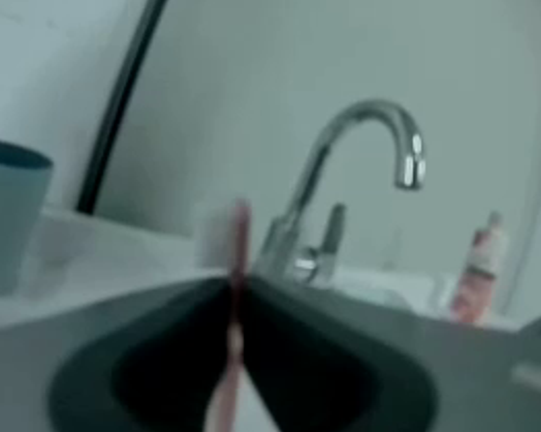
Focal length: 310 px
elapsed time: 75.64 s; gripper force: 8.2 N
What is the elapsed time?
The elapsed time is 75.64 s.
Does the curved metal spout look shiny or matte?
It looks shiny, with bright reflections along the metal.
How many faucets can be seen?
There is one faucet.
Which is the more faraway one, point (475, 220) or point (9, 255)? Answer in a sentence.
Of point (475, 220) and point (9, 255), the more distant from the viewpoint is point (475, 220).
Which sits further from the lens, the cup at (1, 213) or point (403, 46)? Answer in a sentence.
Between point (403, 46) and the cup at (1, 213), the one lying at greater depth is point (403, 46).
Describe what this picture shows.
A dark gripper holds a thin pinkish item upright that looks like a toothbrush, in front of a sink with a chrome faucet, with a blue-green cup to the left and a pink and white bottle to the right.
